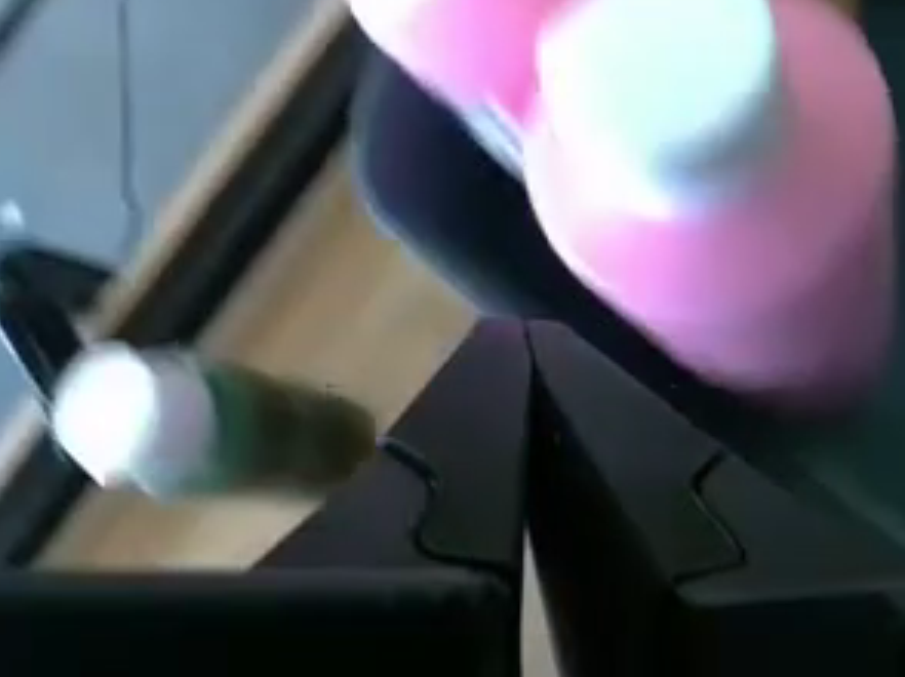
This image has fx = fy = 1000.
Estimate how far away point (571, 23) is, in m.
0.12
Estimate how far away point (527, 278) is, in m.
0.26
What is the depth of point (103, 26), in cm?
162.0
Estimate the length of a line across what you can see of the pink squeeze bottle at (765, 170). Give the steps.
Physical span: about 4.8 cm
Edges: (527, 170), (894, 170)
Span in pixels = 894 - 527 = 367 px
